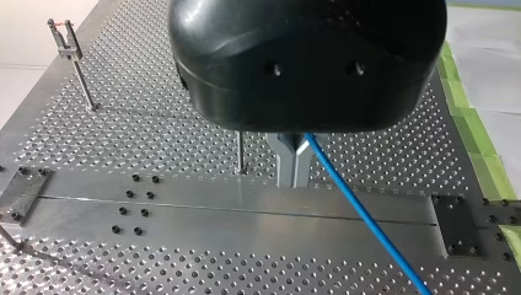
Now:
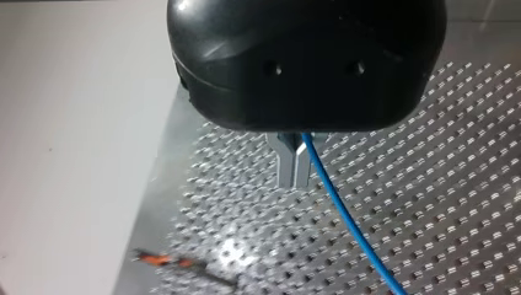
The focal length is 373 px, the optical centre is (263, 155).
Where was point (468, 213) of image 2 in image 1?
out of view
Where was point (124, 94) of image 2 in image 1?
out of view
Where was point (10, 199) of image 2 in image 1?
out of view
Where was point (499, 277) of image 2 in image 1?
out of view
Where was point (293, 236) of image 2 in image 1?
out of view
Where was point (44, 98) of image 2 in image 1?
out of view
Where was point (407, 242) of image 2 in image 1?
out of view
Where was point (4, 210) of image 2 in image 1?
out of view
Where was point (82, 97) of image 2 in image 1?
out of view
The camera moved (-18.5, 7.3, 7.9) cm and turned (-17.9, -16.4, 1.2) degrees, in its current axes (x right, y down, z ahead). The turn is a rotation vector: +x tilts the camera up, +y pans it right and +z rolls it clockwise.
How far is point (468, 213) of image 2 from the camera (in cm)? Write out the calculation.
In image 1: out of view, so can't triangulate
Depth: about 36.9 cm
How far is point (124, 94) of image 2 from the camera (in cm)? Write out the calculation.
In image 1: out of view, so can't triangulate
Depth: about 54.4 cm
